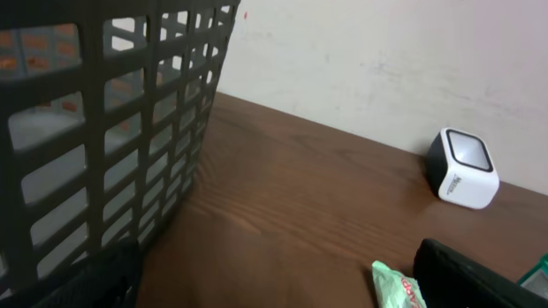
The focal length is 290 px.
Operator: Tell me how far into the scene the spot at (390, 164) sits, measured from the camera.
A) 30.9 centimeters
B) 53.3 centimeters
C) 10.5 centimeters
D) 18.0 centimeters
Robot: B
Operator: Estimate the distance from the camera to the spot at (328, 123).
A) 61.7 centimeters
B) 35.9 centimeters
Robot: A
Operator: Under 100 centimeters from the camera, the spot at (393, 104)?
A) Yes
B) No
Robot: A
